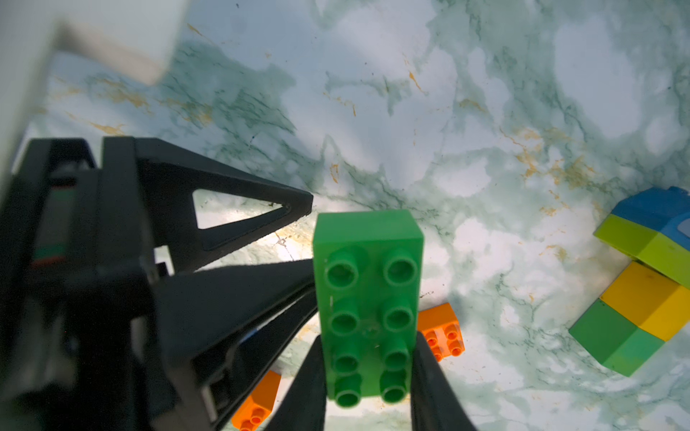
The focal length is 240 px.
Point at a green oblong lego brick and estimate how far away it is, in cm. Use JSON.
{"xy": [367, 299], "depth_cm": 7.4}
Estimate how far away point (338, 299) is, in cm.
7.4
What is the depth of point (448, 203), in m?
0.172
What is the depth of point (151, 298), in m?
0.065
